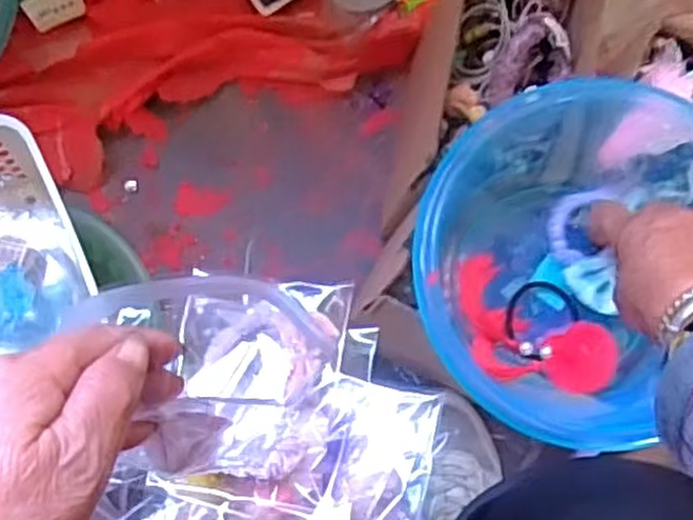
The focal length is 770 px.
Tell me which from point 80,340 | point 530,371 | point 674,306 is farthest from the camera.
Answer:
point 530,371

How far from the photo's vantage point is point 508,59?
65.1 cm

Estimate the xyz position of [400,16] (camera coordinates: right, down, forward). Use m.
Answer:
(0.044, -0.223, 0.798)

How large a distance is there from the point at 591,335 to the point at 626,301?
43 millimetres

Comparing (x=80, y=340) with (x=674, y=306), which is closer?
(x=80, y=340)

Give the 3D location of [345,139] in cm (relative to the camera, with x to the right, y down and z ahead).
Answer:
(-0.6, -11.1, 79.0)

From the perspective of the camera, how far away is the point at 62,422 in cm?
23.0

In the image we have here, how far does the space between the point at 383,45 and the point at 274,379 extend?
41.6 centimetres

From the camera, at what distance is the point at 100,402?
239 mm

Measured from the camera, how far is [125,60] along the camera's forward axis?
757 millimetres

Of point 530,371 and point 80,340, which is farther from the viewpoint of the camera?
point 530,371

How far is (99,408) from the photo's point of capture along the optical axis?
238mm

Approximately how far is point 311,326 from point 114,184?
33.4 cm

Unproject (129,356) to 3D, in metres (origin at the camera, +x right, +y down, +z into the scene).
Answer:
(-0.077, 0.034, 0.262)

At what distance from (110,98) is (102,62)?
0.124 feet

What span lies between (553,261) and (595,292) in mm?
35

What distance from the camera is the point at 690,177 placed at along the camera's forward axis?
63.4 cm

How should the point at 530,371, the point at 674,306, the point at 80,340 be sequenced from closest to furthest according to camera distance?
the point at 80,340, the point at 674,306, the point at 530,371

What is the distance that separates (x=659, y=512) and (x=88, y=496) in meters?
0.20

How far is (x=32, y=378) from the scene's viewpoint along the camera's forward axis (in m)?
0.23

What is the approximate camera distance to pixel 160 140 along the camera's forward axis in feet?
2.47

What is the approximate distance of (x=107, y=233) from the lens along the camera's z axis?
0.66 meters
